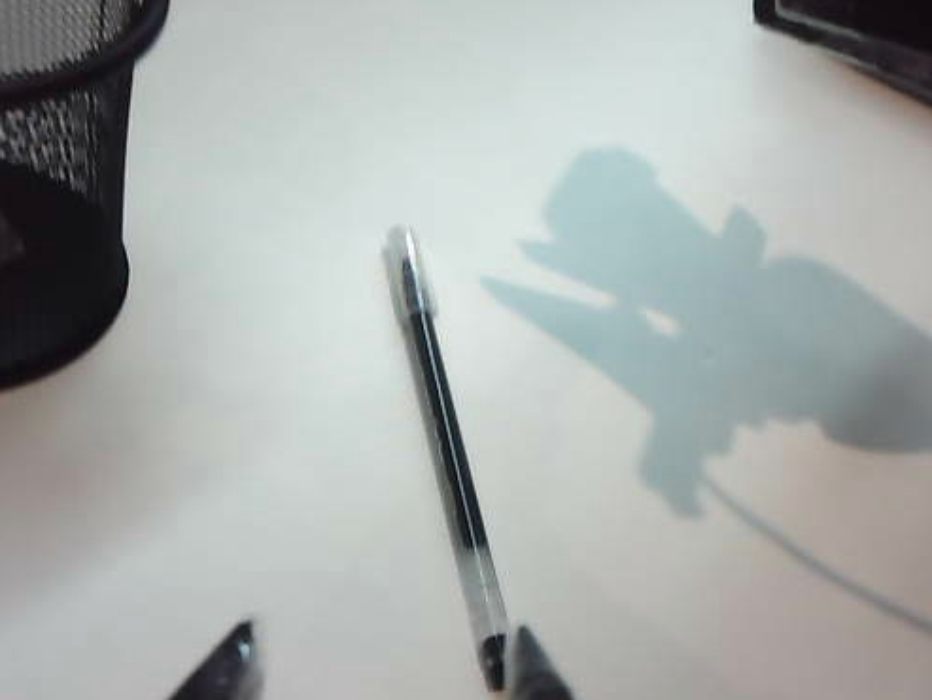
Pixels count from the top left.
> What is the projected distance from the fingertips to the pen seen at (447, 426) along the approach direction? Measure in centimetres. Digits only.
13.7
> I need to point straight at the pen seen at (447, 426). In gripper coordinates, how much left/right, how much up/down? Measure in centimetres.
right: 0.2 and down: 6.9
